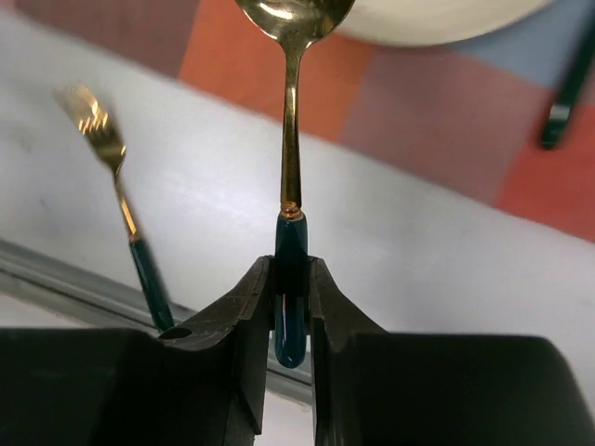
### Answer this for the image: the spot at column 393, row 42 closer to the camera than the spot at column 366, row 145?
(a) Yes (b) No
(a) Yes

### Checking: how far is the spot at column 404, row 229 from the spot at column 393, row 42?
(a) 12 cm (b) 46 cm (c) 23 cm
(a) 12 cm

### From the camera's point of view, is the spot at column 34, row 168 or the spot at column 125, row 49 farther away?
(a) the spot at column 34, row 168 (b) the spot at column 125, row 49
(a) the spot at column 34, row 168

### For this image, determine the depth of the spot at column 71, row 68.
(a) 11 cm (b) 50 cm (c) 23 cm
(c) 23 cm

